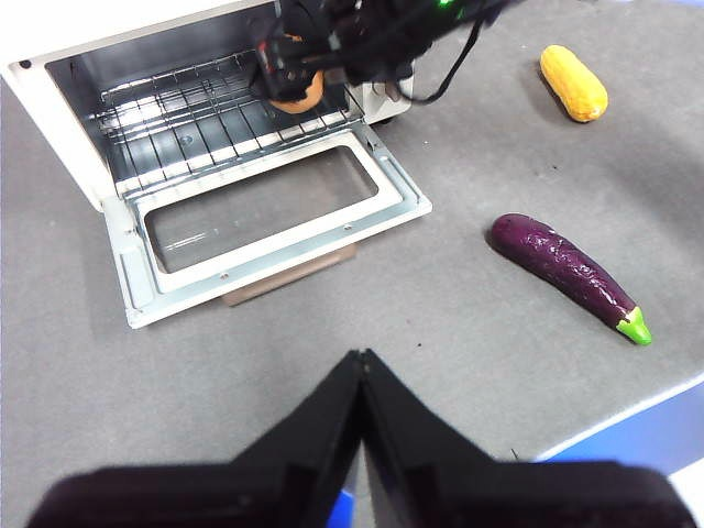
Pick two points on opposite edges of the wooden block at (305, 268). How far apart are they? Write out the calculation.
Real size ≈ 13.9 cm
Opposite edges: (225, 301), (355, 249)
Size in the image = sqrt((355 - 225)^2 + (301 - 249)^2) = 140 px
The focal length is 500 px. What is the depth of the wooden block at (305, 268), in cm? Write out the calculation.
Distance = focal length * real size / size in the image = 500 * 13.9 / 140 = 49.6 cm
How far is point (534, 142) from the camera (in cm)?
59.2
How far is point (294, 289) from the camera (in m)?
0.487
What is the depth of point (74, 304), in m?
0.484
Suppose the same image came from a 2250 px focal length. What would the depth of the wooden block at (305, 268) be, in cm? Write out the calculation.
Distance = focal length * real size / size in the image = 2250 * 13.9 / 140 = 223.4 cm
